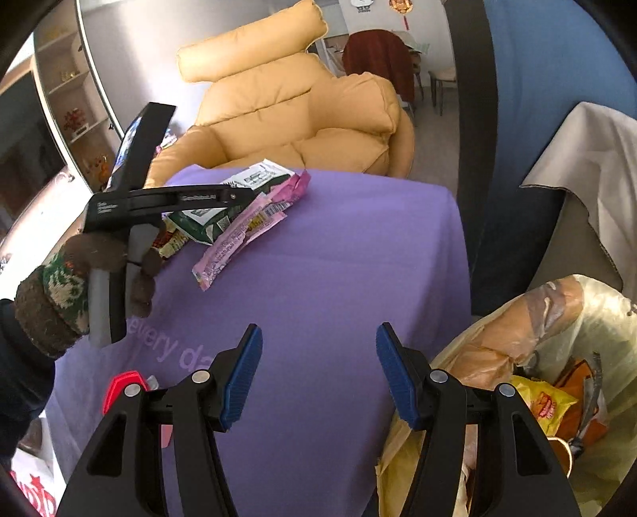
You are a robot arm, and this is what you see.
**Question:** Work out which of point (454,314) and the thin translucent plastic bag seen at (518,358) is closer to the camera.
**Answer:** Between point (454,314) and the thin translucent plastic bag seen at (518,358), the lens is nearest to the thin translucent plastic bag seen at (518,358).

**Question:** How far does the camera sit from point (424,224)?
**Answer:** Measured from the camera, point (424,224) is 22.6 cm away.

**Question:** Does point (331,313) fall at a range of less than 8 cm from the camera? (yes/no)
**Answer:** no

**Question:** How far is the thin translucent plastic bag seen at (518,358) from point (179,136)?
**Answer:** In the real scene, the thin translucent plastic bag seen at (518,358) and point (179,136) are separated by 271.7 cm, point to point.

